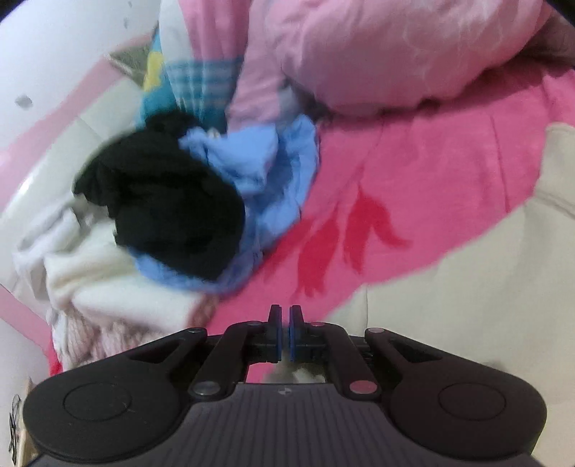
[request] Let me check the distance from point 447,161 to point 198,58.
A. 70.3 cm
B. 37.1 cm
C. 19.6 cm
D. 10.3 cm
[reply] B. 37.1 cm
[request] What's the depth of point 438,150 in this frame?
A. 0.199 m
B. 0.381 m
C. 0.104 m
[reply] A. 0.199 m
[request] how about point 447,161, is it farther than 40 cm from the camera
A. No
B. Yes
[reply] A. No
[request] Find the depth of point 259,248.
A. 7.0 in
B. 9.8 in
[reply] B. 9.8 in
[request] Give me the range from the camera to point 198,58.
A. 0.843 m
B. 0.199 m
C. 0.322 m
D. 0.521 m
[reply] C. 0.322 m
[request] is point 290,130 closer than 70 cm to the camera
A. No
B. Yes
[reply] B. Yes
